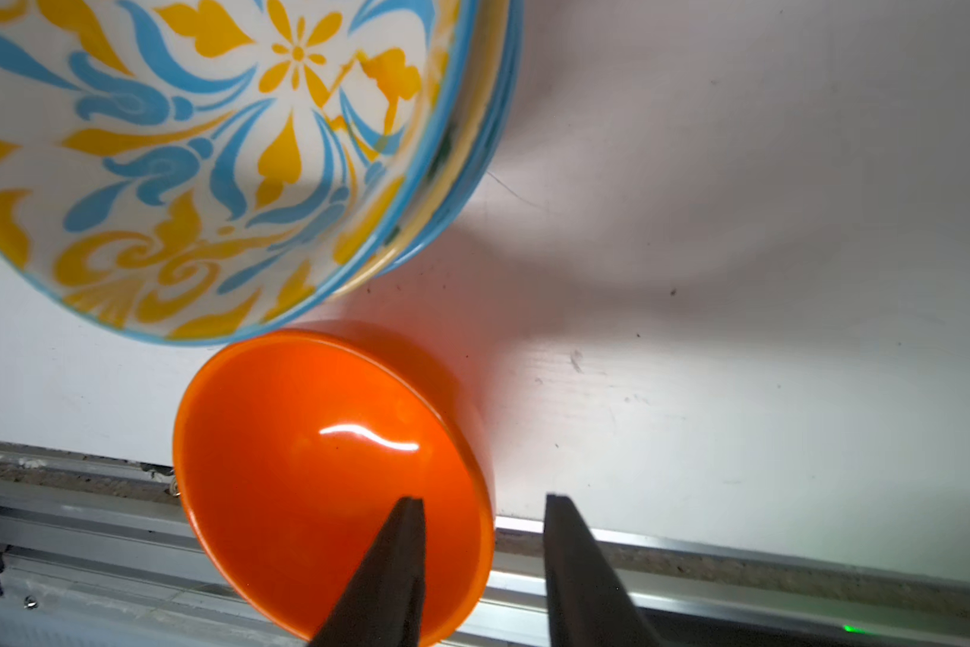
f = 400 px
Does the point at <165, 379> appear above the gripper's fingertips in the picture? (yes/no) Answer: Yes.
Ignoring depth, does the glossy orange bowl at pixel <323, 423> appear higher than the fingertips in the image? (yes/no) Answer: Yes.
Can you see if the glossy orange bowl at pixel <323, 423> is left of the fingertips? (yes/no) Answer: Yes.
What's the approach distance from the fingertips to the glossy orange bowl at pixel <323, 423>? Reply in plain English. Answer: The fingertips would draw level with the glossy orange bowl at pixel <323, 423> after a forward move of 5.9 centimeters.
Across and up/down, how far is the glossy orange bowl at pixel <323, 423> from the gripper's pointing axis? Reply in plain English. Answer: To center the glossy orange bowl at pixel <323, 423> on the tool axis, the gripper moves 6.4 centimeters left and 2.9 centimeters down.
